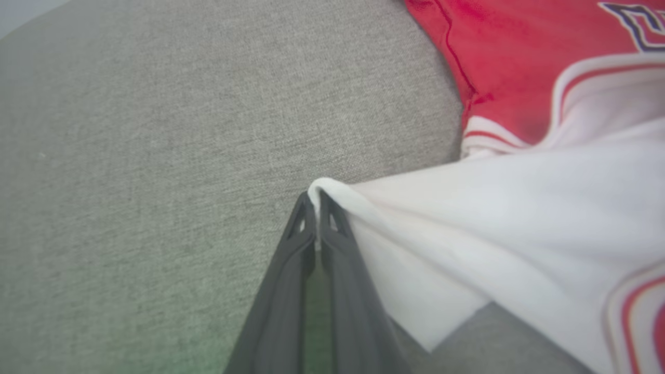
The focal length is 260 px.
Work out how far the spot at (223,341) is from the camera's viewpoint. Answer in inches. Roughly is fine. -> 3
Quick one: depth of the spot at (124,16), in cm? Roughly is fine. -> 18
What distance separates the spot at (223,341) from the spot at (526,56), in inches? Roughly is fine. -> 7
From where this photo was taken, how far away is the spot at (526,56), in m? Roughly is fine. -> 0.11
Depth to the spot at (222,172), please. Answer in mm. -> 109
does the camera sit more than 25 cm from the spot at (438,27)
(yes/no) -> no
